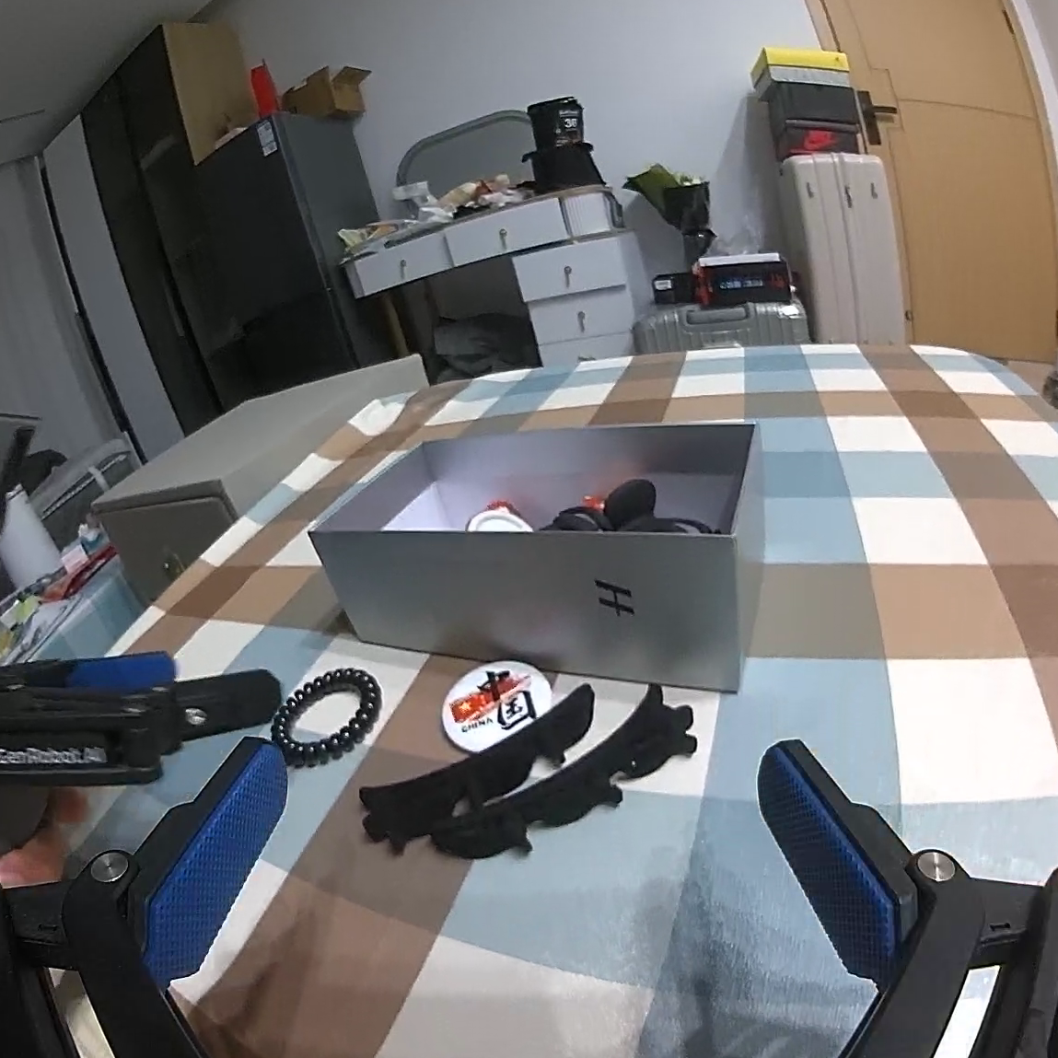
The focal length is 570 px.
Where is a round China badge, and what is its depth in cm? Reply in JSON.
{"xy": [496, 704], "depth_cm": 20.7}
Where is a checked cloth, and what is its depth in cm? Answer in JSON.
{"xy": [970, 674], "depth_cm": 15.9}
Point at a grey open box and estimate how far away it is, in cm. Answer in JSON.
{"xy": [554, 591], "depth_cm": 19.7}
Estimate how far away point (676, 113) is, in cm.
144.0
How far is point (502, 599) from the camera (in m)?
0.210
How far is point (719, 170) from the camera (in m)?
1.532
